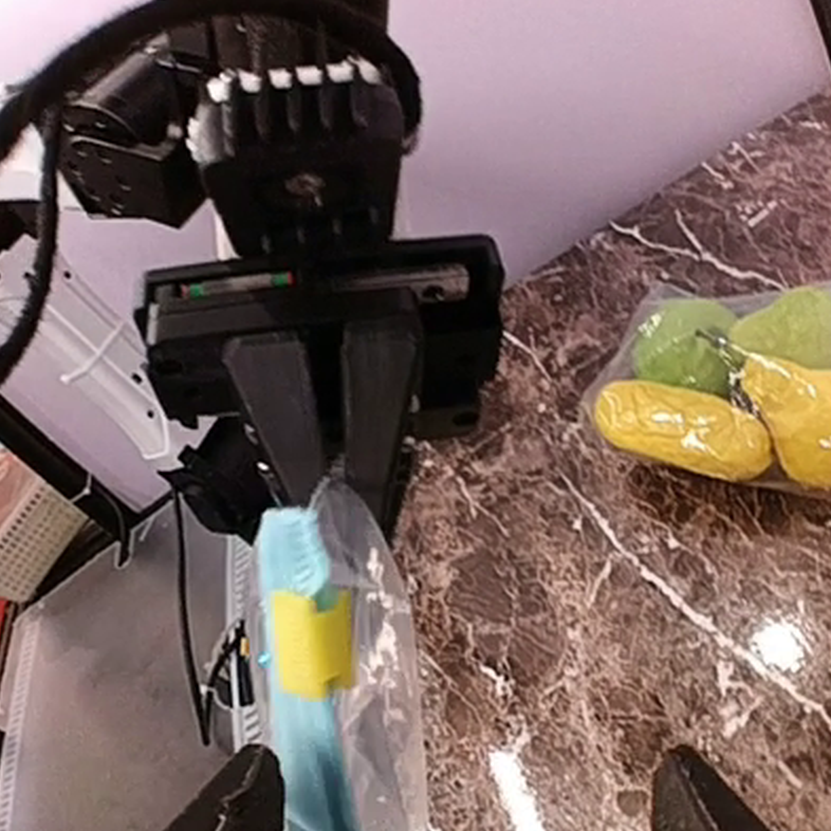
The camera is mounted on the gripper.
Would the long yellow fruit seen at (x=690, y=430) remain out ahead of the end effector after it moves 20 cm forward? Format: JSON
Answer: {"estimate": true}
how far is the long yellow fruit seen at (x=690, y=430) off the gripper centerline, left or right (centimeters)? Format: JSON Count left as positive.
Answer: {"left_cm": -12.6}
